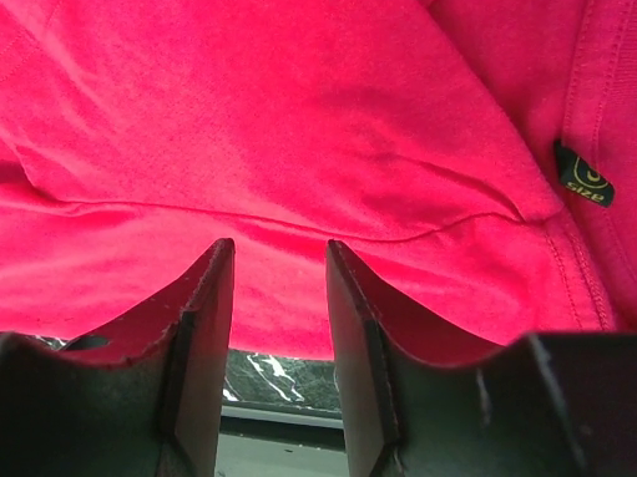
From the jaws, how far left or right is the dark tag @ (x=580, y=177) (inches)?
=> 3.6 in to the right.
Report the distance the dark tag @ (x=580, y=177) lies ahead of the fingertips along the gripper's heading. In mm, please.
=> About 14 mm.
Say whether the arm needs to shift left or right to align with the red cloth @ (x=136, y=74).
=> Left.
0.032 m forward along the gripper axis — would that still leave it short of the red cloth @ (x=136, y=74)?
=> Yes.
